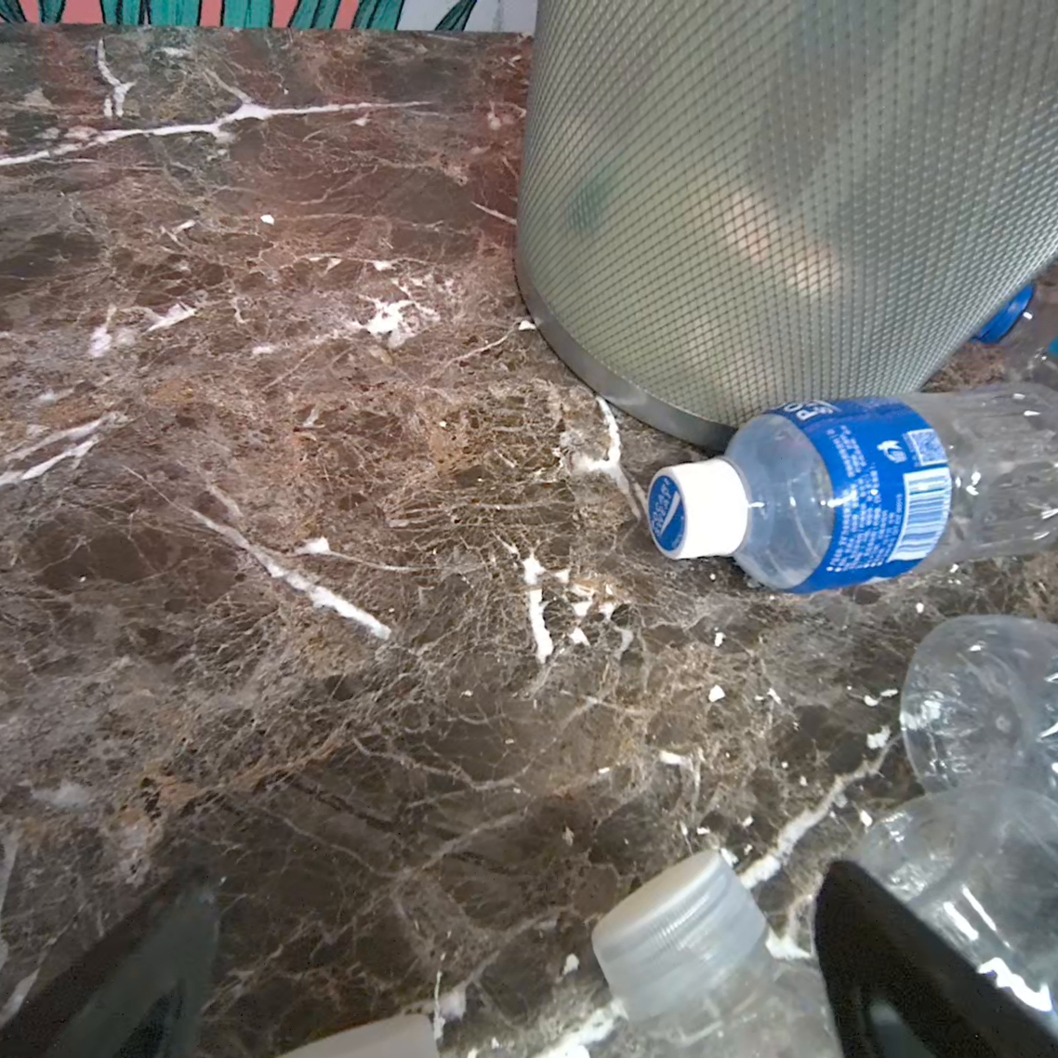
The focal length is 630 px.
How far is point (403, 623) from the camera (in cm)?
22.0
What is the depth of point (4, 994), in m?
0.158
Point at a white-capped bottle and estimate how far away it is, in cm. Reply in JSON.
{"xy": [773, 1051], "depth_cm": 17.4}
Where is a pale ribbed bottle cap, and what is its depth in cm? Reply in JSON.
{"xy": [687, 927], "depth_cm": 14.2}
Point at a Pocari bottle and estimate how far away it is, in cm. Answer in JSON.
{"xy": [866, 490], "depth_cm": 19.9}
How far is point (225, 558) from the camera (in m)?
0.221
